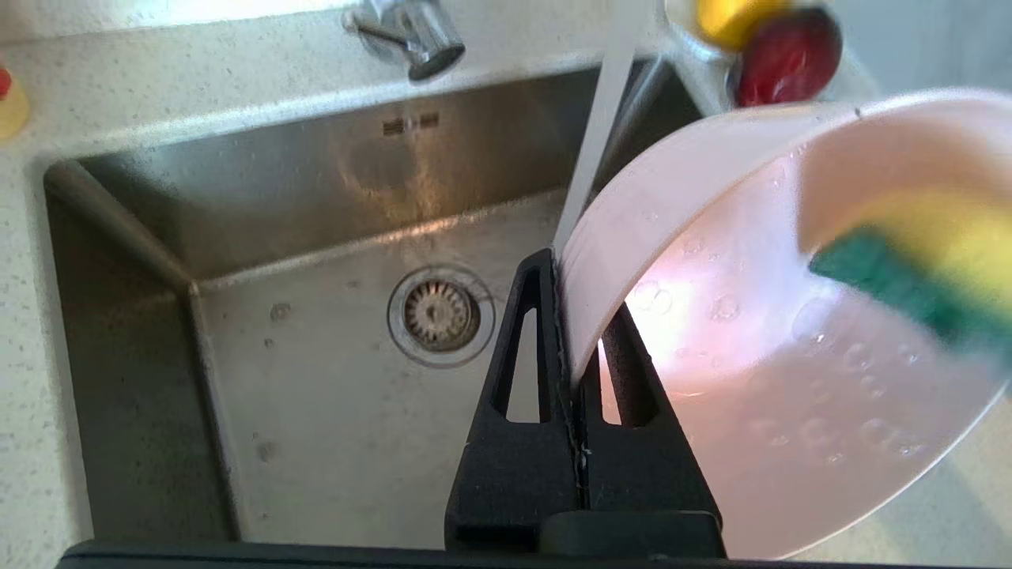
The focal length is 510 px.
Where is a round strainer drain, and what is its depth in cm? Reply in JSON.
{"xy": [440, 310], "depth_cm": 58.1}
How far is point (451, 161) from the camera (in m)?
0.530
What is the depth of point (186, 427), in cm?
44.2
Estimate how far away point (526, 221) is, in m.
0.642
